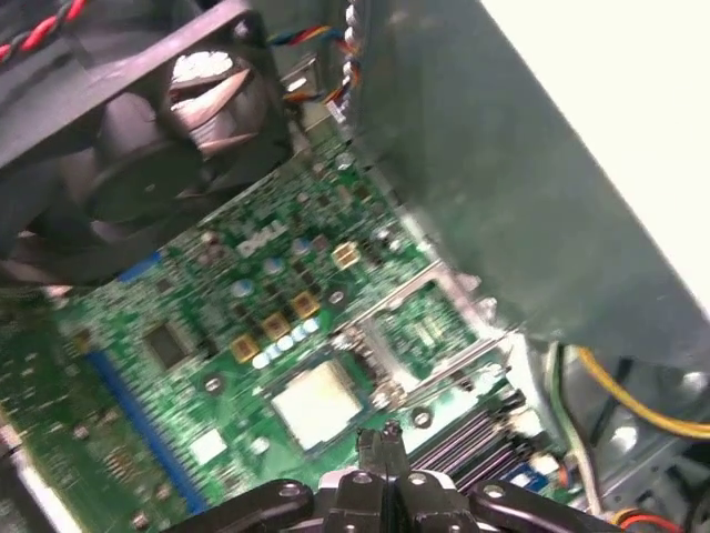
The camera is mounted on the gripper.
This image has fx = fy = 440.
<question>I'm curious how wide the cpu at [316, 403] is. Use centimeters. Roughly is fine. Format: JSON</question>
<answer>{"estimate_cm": 4}</answer>
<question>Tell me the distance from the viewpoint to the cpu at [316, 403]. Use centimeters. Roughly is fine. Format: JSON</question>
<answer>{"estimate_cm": 22}</answer>
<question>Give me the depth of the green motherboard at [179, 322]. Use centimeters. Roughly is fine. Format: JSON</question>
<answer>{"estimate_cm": 22}</answer>
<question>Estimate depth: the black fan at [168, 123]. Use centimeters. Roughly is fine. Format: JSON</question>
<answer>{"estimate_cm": 12}</answer>
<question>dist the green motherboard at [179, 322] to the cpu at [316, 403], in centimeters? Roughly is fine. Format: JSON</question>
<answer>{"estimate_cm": 8}</answer>
